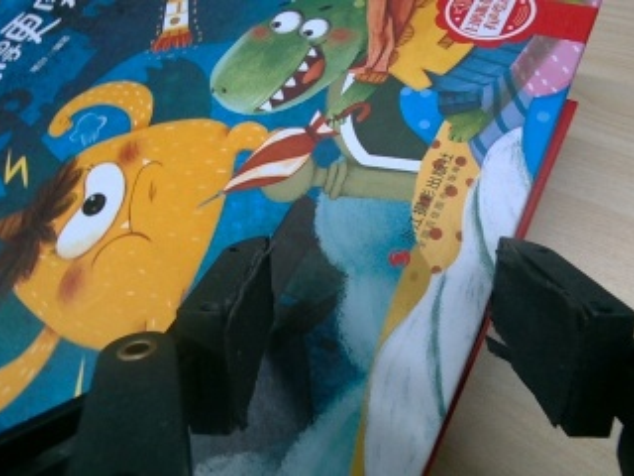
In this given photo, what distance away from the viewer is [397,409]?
0.085 m

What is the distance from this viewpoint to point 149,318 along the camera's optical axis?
104 mm

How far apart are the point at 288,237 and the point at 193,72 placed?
94 mm

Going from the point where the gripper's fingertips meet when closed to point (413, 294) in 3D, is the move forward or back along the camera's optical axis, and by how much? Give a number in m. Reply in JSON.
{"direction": "back", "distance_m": 0.019}

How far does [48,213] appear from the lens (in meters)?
0.149

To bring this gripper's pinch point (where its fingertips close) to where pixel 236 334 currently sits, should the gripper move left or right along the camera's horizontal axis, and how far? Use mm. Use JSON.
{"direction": "left", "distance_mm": 29}

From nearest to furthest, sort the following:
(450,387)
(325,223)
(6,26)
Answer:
(450,387), (325,223), (6,26)

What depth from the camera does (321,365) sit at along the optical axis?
91 millimetres

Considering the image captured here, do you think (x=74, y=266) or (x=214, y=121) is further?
(x=214, y=121)

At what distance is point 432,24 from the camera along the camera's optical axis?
5.57 inches

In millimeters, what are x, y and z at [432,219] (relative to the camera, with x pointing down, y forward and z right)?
(-4, 98, 27)

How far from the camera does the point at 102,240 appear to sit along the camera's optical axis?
12.5cm

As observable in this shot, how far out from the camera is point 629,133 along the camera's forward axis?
0.529 feet

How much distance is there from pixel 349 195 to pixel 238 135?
0.159ft

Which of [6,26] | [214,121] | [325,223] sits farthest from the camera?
[6,26]

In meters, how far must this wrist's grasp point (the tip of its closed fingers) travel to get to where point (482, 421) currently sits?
0.060

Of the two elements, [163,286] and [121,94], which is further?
[121,94]

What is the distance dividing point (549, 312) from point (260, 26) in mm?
149

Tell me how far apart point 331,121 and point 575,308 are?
86mm

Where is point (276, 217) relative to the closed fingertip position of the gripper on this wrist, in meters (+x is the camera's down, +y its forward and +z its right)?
(-0.014, 0.001, -0.026)

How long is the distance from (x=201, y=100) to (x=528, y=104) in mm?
108

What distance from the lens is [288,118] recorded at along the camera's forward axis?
0.136 meters

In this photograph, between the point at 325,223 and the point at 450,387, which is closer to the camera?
the point at 450,387

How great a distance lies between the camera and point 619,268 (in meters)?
0.136

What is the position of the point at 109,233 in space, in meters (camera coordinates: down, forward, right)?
(-0.001, 0.126, -0.059)

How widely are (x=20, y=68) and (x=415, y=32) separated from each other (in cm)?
17.1

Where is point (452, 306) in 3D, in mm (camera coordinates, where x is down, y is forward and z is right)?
(14, 89, 29)
